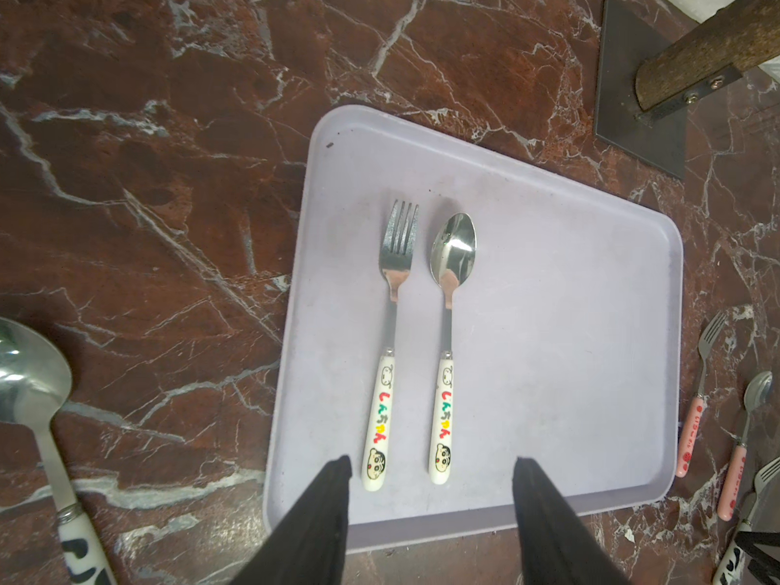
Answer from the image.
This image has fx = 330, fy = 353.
Q: To drag the lilac tray at (571, 330) toward the middle of the image, which side of it do you hold, right or left?
[A] left
[B] right
A: [A] left
Q: If the camera swivels sideways, in which direction, right or left, does the lilac tray at (571, 330) get centred before it is lost?
[A] left
[B] right
A: [B] right
